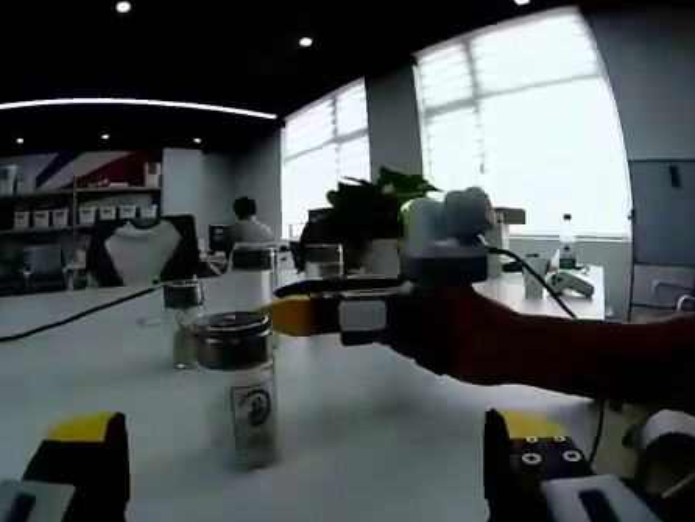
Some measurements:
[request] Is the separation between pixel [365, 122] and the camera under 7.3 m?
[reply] yes
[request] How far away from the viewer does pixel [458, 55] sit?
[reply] 2.33 m
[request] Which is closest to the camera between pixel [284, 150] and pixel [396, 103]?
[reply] pixel [396, 103]
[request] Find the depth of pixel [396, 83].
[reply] 2.81 m
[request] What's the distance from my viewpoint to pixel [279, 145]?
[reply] 4.35 m
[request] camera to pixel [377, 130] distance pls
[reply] 3.05 m
